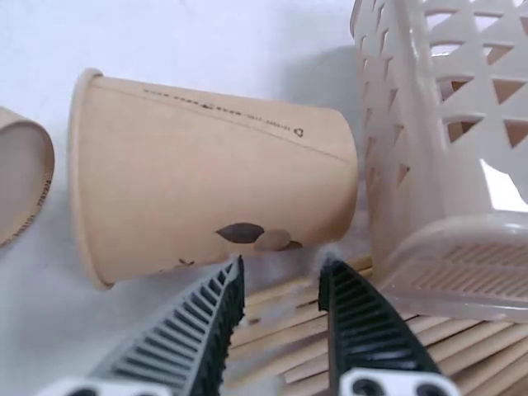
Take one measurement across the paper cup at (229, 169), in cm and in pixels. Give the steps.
True size: about 8.3 cm
Edges: (69, 181), (357, 161)
Size in the image = sqrt((357 - 69)^2 + (181 - 161)^2) = 289 px
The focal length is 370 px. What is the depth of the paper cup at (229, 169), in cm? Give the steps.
Depth = focal length * true size / size in the image = 370 * 8.3 / 289 = 10.6 cm
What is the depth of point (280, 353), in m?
0.140
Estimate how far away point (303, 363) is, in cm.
13.7
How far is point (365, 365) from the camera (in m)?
0.078
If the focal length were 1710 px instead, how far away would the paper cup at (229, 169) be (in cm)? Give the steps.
Depth = focal length * true size / size in the image = 1710 * 8.3 / 289 = 49.1 cm
